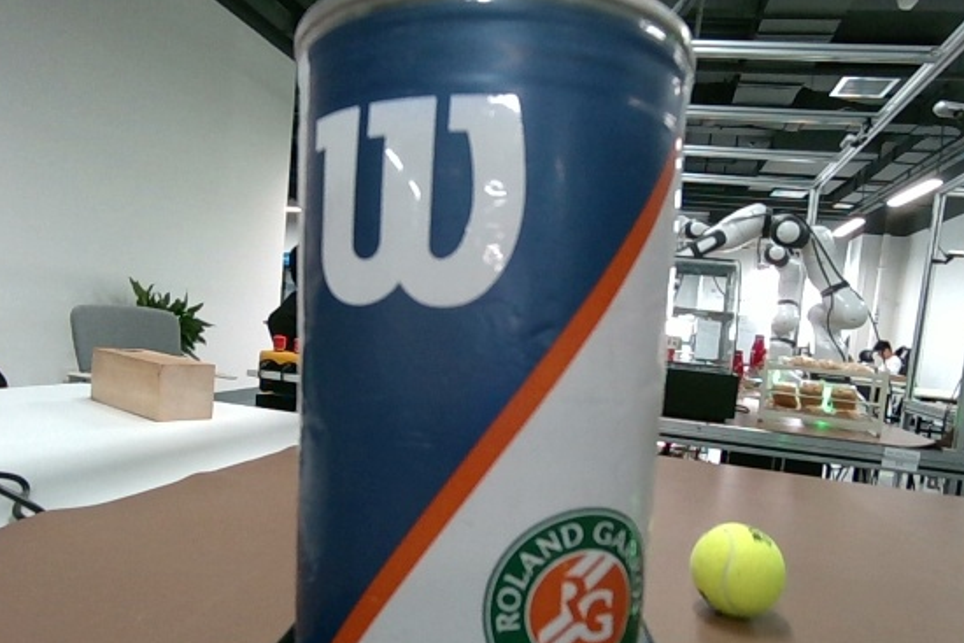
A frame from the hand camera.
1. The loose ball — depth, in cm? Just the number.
48.0
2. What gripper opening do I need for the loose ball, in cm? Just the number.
6.6
